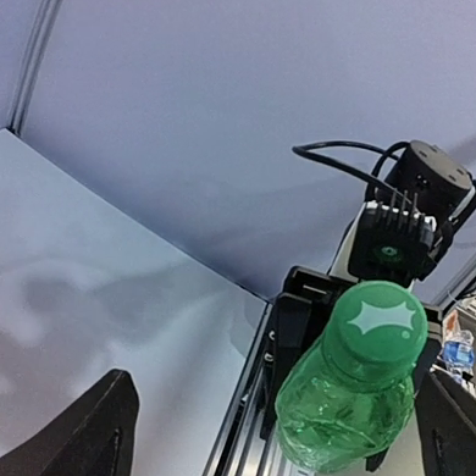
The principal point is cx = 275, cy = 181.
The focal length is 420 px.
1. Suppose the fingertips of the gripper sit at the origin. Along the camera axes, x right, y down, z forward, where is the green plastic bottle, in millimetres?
[23, 24, 35]
